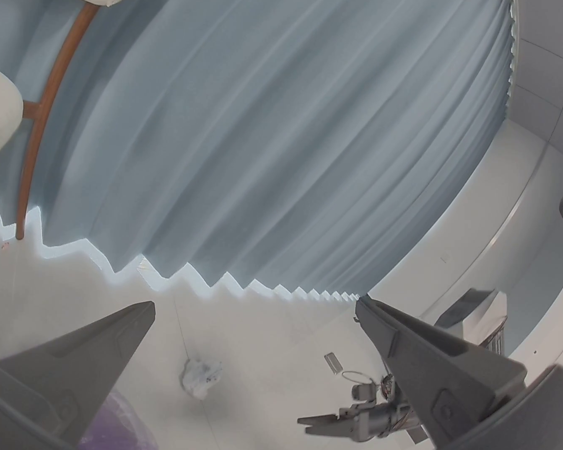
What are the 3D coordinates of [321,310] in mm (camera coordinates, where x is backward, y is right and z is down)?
(-1472, 283, 586)

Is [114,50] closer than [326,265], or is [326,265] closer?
[114,50]

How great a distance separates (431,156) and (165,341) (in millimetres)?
1507

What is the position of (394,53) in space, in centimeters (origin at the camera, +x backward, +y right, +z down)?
(-56.4, 40.6, -55.6)

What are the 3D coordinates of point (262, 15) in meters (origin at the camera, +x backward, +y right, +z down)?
(-0.336, -0.024, -0.441)

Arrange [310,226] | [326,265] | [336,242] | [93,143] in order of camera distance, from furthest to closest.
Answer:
[326,265] → [336,242] → [310,226] → [93,143]

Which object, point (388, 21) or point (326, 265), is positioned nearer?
point (388, 21)

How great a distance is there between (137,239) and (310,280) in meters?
1.036

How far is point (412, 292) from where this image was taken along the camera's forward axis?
6.933 ft

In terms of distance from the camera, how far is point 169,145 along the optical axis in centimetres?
42.3

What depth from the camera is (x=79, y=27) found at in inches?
6.60

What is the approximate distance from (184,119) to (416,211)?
1.596 meters

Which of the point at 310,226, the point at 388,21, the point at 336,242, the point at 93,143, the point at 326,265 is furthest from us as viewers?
the point at 326,265

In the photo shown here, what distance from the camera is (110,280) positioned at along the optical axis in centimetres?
53.0

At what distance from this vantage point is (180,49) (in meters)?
0.326

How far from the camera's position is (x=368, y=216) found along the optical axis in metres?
1.136

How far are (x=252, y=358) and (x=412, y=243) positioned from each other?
192.9 centimetres

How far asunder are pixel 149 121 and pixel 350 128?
1.913 ft

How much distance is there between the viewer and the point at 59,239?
410 mm

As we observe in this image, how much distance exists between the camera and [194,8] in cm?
26.6

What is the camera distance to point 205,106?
1.302 feet

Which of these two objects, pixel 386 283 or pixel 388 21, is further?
pixel 386 283

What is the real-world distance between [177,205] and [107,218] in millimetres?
207
